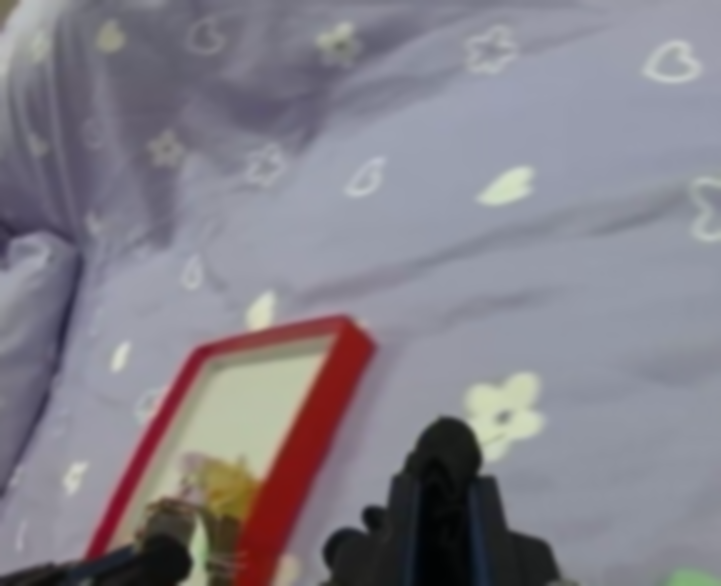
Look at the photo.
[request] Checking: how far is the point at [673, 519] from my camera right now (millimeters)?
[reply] 152
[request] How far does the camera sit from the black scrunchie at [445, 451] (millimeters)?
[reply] 123
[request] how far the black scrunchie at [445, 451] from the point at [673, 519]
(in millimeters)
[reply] 98
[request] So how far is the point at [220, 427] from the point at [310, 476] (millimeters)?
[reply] 142
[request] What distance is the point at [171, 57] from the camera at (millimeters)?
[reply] 521
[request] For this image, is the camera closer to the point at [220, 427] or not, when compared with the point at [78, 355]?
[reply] yes
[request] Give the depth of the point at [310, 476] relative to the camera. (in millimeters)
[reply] 282
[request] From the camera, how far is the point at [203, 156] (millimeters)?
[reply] 571
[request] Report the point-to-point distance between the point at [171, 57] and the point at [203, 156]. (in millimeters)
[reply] 116
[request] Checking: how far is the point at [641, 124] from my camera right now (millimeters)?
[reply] 284
